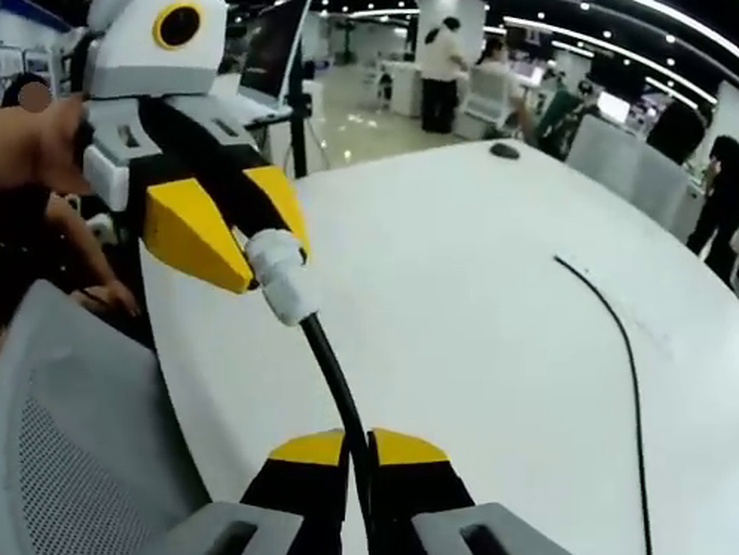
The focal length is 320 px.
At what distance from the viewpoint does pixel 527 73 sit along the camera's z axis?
2738mm

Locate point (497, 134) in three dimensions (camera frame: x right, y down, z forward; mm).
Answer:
(1353, -1475, 2852)

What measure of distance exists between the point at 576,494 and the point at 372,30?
6533 mm

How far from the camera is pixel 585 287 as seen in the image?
0.42 metres

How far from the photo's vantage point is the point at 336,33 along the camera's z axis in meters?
4.63

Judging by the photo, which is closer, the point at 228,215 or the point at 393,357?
the point at 228,215

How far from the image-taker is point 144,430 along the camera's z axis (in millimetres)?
213

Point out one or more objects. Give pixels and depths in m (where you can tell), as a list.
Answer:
- cable (338, 386)
- grey mesh chair (81, 488)
- gland (280, 276): 0.096 m

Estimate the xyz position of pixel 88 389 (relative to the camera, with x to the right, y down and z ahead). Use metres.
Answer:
(-0.239, 0.097, 0.176)

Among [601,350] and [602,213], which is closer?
[601,350]

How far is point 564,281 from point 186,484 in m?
0.55

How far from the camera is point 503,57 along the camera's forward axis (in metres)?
2.52

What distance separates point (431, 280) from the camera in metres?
0.41

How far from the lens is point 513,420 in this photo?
26.6cm

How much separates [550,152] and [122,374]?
2851 mm

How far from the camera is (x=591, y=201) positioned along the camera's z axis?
2.266ft

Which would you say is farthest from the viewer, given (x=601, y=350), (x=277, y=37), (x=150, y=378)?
(x=277, y=37)

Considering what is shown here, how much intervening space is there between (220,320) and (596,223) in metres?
0.78
